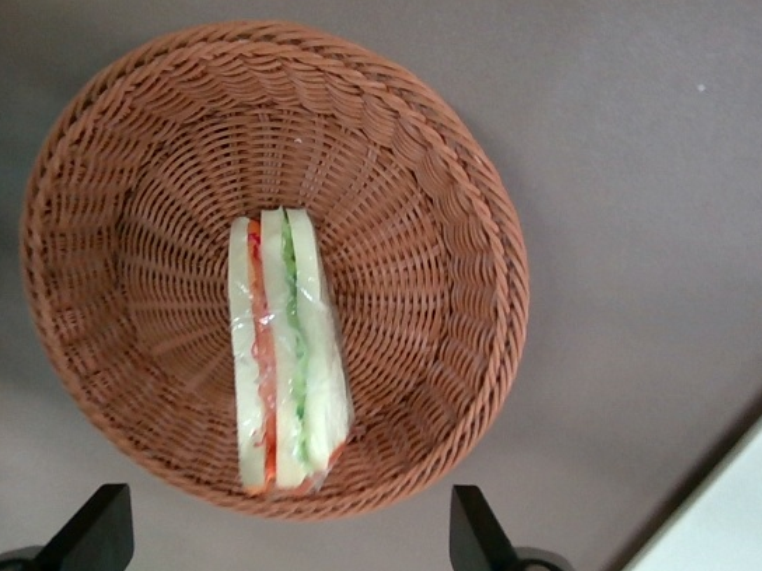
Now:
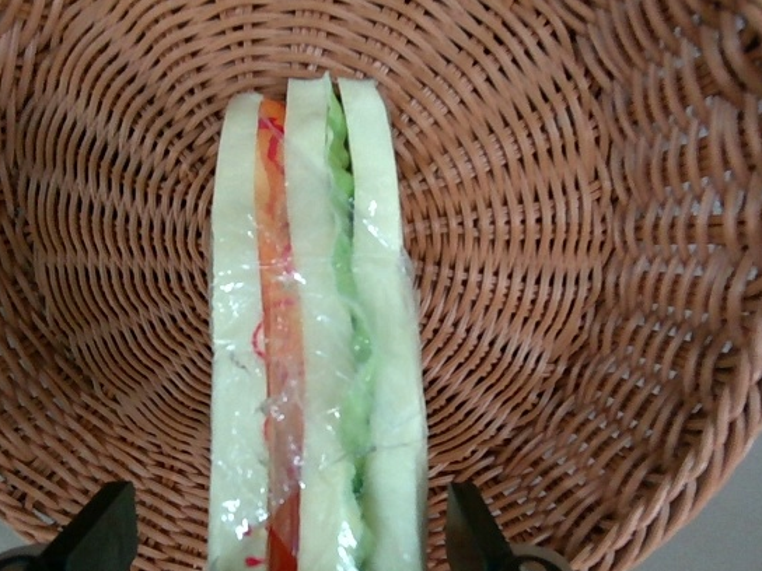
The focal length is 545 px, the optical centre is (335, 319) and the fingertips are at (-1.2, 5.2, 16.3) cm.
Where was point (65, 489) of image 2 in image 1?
[159, 437]
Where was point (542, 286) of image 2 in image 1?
[415, 303]
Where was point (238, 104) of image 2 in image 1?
[237, 224]
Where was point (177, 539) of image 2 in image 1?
[225, 462]
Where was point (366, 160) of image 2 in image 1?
[302, 254]
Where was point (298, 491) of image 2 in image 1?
[274, 414]
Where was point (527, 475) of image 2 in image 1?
[420, 409]
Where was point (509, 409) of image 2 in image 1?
[410, 373]
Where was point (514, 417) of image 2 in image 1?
[414, 378]
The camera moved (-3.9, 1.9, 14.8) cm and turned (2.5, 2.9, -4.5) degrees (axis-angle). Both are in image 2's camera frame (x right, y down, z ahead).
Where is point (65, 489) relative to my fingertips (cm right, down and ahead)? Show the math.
Same point in image 1: (159, 437)
Lens distortion: small
With the camera's turn undone = (159, 437) rotated by (-2.5, -2.9, 4.5) degrees = (116, 449)
Disparity in x = 116 - 65 = 51 px
Pixels from centre = 116 - 335 = -219 px
Depth = (focal length · move right - pixels from centre · move ahead) / disparity = (545 · (-3.9) - (-219) · 14.8) / 51 = (-2125.5 - (-3241.2)) / 51 = 1115.7 / 51 = 21.9 cm
Right of the camera = (x - centre x) · depth / focal length = (65 - 335) · 21.9 / 545 = -10.8 cm
Down from the camera = (y - centre y) · depth / focal length = (489 - 319) · 21.9 / 545 = 6.8 cm
Offset = (right, down, depth) - fingertips = (-10.8, 6.8, 21.9) - (-1.2, 5.2, 16.3) = (-9.6, 1.6, 5.6) cm
Between the fingers? no
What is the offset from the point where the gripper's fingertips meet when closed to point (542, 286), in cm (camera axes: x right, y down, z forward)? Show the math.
Same point in image 1: (415, 303)
Lens distortion: small
With the camera's turn undone = (415, 303) rotated by (-2.5, -2.9, 4.5) degrees = (387, 332)
Disparity in x = 387 - 542 = -155 px
Pixels from centre = 387 - 335 = 52 px
Depth = (focal length · move right - pixels from centre · move ahead) / disparity = (545 · (-3.9) - 52 · 14.8) / (-155) = (-2125.5 - 769.6) / (-155) = -2895.1 / (-155) = 18.7 cm
Right of the camera = (x - centre x) · depth / focal length = (542 - 335) · 18.7 / 545 = 7.1 cm
Down from the camera = (y - centre y) · depth / focal length = (286 - 319) · 18.7 / 545 = -1.1 cm
Offset = (right, down, depth) - fingertips = (7.1, -1.1, 18.7) - (-1.2, 5.2, 16.3) = (8.3, -6.3, 2.4) cm
Between the fingers? no
